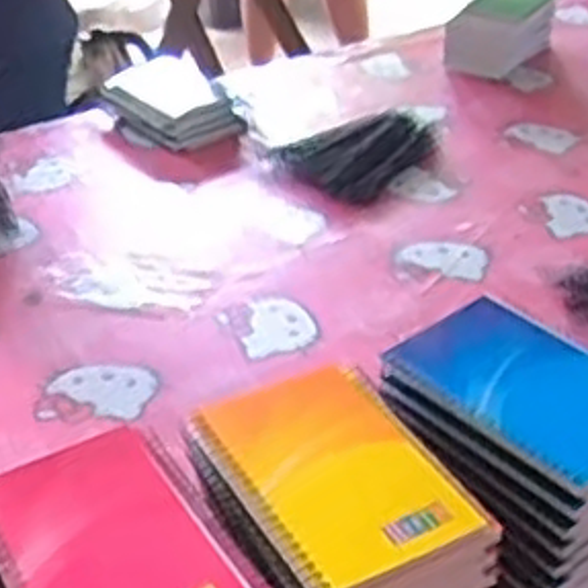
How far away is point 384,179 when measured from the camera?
109.8cm

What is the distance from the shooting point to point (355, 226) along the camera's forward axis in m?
1.050

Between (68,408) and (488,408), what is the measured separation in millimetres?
379

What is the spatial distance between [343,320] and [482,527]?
0.440 m

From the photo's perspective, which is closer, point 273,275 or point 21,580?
point 21,580

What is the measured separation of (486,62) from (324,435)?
36.34 inches

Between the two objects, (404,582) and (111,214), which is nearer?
(404,582)

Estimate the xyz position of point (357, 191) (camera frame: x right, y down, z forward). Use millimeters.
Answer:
(59, -96, 1079)

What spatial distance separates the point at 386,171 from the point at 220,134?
21.2 centimetres

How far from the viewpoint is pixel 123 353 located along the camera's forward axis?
35.40 inches

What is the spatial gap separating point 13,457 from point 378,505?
357 mm

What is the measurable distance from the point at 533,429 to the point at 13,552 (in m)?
0.239

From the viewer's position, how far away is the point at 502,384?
0.569 metres

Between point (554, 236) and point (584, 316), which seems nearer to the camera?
point (584, 316)

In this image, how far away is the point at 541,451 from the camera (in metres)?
0.533

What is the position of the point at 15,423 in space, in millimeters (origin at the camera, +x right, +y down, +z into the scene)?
(-195, 90, 825)

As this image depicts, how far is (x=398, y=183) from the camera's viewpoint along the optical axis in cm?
110.3

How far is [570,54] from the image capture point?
139.8 centimetres

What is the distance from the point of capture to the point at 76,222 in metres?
1.073

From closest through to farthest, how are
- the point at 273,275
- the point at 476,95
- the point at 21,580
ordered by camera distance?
1. the point at 21,580
2. the point at 273,275
3. the point at 476,95

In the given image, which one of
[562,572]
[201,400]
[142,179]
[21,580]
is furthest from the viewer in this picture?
[142,179]

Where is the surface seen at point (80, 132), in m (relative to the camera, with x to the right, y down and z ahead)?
(-0.230, -0.175, 1.250)

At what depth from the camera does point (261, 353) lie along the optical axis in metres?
0.889
